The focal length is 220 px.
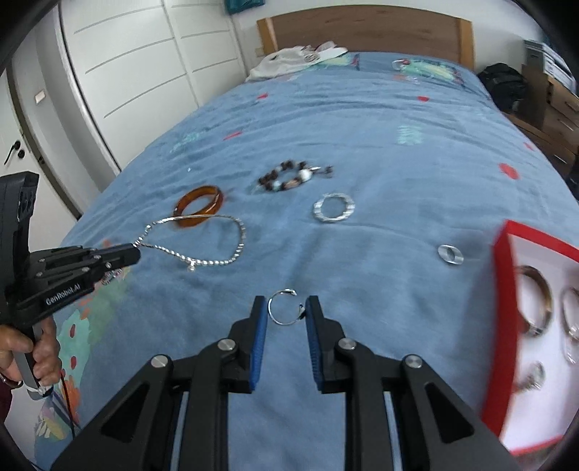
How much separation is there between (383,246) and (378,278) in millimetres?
32

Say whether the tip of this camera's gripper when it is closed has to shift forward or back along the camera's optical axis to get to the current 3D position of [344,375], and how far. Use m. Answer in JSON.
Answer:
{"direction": "back", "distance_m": 0.063}

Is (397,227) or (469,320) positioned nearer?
(469,320)

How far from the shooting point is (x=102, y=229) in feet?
1.117

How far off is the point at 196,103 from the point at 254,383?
1.601 metres

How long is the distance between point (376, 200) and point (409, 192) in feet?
0.146

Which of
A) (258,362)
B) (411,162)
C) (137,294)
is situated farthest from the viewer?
(411,162)

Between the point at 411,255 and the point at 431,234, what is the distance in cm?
3.7

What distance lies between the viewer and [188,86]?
1068 mm

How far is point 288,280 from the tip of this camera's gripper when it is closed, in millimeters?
55

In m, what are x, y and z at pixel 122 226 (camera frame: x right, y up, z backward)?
(-0.286, 0.030, -0.310)

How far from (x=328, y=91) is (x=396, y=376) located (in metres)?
0.727

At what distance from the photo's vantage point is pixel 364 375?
0.060 metres

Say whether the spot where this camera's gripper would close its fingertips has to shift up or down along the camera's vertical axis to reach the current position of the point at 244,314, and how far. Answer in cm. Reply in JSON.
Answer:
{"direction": "down", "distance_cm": 2.2}

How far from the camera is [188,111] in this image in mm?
1148

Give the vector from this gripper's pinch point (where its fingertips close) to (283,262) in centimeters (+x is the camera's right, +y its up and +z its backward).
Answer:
(-0.4, 2.0, -6.7)

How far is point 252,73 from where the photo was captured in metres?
1.056

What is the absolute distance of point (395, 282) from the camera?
0.158 m

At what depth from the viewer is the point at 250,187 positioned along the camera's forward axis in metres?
0.278

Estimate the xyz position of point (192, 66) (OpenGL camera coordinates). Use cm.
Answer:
(-62.3, 117.1, -102.3)

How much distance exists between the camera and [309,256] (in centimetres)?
19.3

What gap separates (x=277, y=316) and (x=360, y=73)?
106.7 cm

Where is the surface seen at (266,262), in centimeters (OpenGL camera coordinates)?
(-1.8, -1.6, -20.1)

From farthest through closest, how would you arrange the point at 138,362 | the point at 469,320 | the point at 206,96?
the point at 206,96, the point at 138,362, the point at 469,320

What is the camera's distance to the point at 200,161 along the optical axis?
37.6 cm

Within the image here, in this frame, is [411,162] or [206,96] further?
[206,96]
